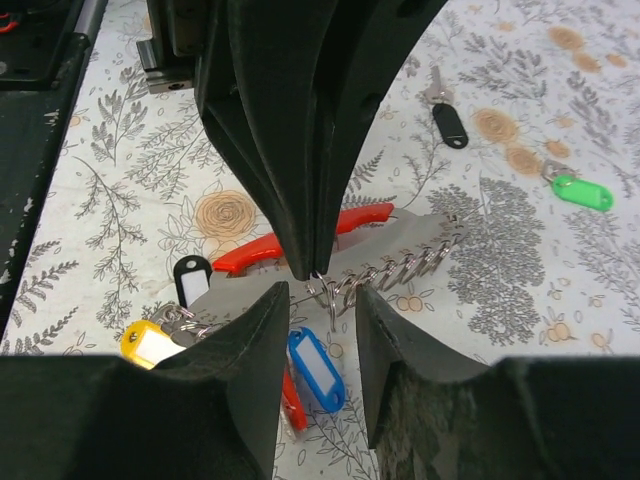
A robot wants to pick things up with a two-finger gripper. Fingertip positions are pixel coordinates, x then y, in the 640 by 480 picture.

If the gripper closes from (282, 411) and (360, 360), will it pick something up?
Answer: No

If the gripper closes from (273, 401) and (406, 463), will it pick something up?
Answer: No

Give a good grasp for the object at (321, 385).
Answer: [[277, 323], [355, 429]]

